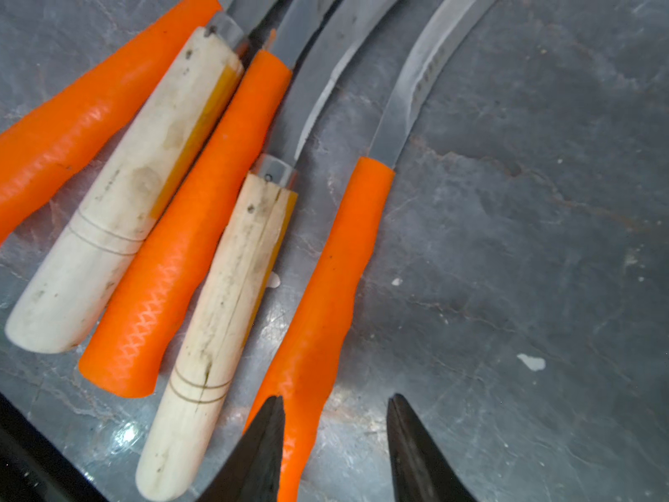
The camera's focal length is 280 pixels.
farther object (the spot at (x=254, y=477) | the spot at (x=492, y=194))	the spot at (x=492, y=194)
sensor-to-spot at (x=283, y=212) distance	4.3 inches
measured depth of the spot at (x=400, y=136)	4.6 inches
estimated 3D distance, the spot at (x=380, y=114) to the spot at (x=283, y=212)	2.2 inches
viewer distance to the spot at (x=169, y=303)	4.6 inches
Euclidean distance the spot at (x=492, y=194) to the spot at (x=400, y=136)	1.7 inches
